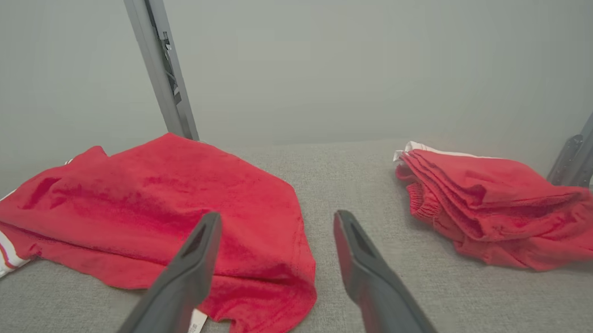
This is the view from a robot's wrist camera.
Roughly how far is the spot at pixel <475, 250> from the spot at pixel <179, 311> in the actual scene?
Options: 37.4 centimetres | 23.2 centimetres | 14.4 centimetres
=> 23.2 centimetres
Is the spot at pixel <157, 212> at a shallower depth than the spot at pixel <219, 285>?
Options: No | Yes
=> No
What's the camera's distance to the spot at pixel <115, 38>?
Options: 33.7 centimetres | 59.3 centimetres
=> 59.3 centimetres
